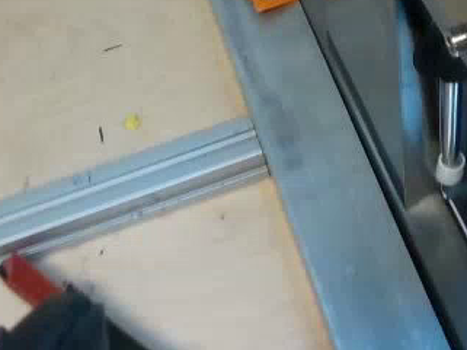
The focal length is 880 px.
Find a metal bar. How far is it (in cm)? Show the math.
Pixel: (89, 203)
Opposite edges: (23, 194), (42, 250)
Span in the image = sqrt((42 - 23)^2 + (250 - 194)^2) = 59 px
Real span ≈ 3.5 cm
Distance = focal length * real span / span in the image = 880 * 3.5 / 59 = 52.2 cm
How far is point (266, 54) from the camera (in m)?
0.521
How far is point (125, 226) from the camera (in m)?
0.530
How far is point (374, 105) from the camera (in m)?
0.453
